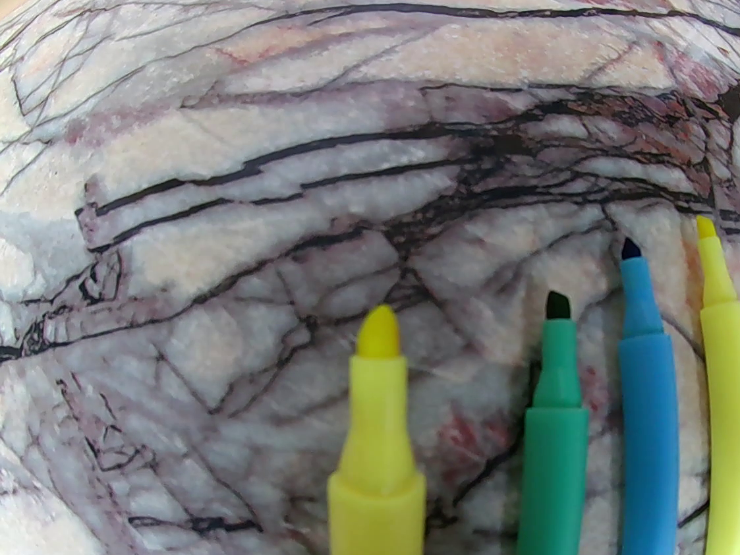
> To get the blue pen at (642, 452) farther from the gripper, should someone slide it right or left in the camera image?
right
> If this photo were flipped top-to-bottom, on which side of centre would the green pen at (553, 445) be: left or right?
right
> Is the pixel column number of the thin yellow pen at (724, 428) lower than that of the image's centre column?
no
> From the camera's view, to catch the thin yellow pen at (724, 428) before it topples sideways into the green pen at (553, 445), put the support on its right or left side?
left
